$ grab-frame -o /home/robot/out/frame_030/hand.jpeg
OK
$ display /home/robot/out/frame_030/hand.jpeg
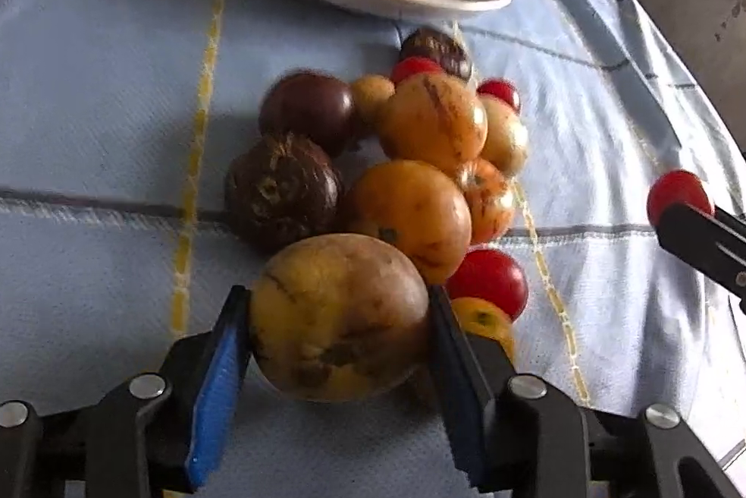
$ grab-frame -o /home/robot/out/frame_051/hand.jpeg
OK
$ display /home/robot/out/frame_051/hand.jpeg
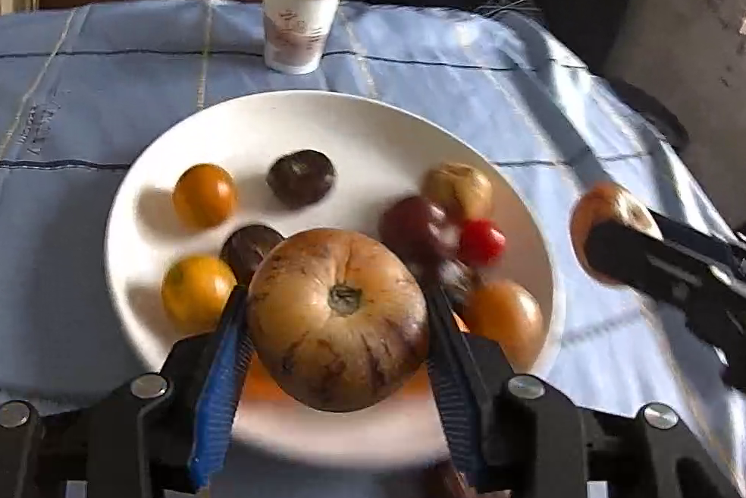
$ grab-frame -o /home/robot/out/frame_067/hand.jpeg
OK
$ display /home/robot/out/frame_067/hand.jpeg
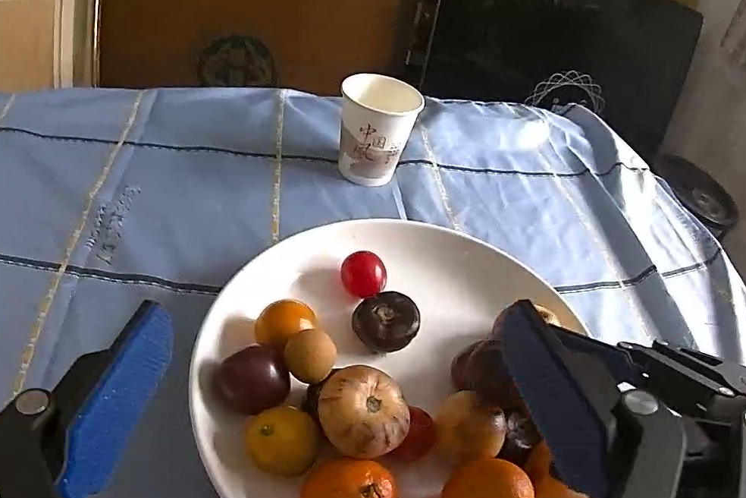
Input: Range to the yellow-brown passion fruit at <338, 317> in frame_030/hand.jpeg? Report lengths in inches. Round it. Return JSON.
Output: {"result_in": 4}
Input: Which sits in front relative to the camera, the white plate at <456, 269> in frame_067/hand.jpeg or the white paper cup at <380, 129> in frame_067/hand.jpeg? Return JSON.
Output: {"result": "white plate"}
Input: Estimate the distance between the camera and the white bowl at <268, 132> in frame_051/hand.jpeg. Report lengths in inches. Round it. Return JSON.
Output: {"result_in": 13}
